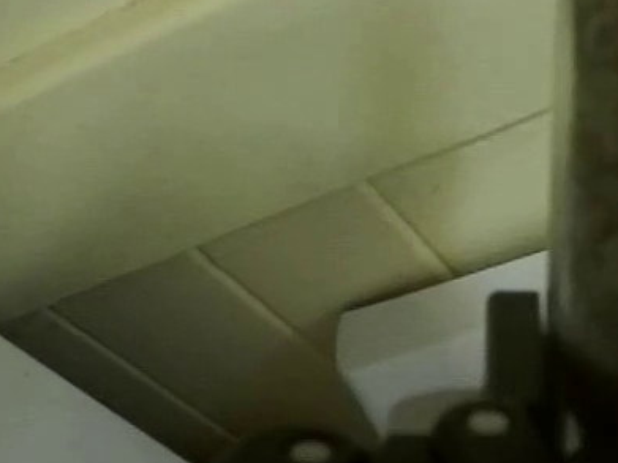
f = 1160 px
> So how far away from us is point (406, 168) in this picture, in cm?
about 45.0 centimetres
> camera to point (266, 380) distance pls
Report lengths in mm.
about 566 millimetres
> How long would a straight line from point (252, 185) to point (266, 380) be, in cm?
about 14.9 centimetres
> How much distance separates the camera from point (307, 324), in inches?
about 20.9 inches
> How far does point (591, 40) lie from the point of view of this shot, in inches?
about 5.3 inches
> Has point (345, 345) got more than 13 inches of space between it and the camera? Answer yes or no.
yes
